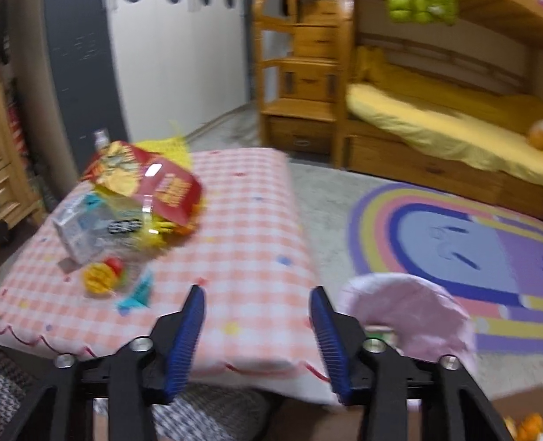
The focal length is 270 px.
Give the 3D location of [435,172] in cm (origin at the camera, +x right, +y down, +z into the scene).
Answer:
(84.6, -25.1, 119.5)

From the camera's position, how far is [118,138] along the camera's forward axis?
4.000 ft

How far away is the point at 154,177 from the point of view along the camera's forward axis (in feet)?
1.052

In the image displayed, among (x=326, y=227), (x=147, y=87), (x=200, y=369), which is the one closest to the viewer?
(x=200, y=369)

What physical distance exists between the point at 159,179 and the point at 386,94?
5.156 feet

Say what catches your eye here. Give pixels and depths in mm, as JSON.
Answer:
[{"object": "pink-lined bin", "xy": [407, 310], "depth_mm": 483}, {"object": "teal scrap", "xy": [138, 297], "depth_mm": 250}, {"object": "snack bag", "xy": [162, 188], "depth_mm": 320}]

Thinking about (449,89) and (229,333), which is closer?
(229,333)

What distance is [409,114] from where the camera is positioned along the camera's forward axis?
1.141m

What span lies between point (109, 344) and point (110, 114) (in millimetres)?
1306

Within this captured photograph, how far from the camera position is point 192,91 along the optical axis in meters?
1.702

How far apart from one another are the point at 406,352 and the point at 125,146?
661 mm

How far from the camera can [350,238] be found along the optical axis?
3.169 ft

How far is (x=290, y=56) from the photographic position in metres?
1.729

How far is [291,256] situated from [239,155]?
30.3 centimetres

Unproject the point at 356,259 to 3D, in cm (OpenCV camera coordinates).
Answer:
(28.9, 13.1, 87.6)

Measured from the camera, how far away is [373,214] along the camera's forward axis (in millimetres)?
1082

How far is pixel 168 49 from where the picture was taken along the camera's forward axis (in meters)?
1.349

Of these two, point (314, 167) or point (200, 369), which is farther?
point (314, 167)
